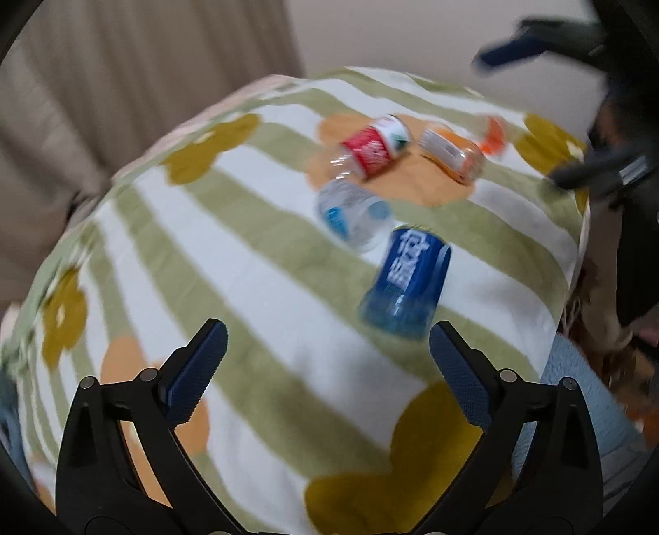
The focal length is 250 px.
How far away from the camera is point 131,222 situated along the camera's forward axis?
38.6 centimetres

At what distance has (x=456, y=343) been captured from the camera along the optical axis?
0.090 m

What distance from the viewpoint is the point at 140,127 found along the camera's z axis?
24.15 inches

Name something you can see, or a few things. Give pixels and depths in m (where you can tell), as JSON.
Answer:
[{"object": "clear cup", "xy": [354, 218]}, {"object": "red-labelled bottle", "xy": [371, 148], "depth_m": 0.305}, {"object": "blue cup", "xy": [406, 284], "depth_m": 0.196}, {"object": "orange-labelled bottle", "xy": [451, 154], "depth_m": 0.277}]

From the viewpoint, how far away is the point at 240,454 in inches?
6.69

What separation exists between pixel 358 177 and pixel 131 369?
40.7cm

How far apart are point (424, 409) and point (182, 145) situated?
65.8cm

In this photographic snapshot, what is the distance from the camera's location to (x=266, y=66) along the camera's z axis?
792 mm

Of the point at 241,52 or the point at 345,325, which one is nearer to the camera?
the point at 345,325

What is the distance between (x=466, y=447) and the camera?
14.8 centimetres

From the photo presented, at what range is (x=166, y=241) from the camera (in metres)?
0.345

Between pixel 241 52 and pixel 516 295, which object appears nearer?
pixel 516 295

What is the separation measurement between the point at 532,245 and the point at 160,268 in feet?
1.648

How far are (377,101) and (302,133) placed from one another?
0.176 m

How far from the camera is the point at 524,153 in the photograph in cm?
28.9

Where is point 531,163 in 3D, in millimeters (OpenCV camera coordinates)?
(312, -141, 277)

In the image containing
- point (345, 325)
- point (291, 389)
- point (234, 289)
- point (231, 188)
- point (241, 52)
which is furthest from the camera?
point (241, 52)

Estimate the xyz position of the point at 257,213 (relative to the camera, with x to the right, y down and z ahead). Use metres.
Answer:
(-0.099, -0.058, 0.339)
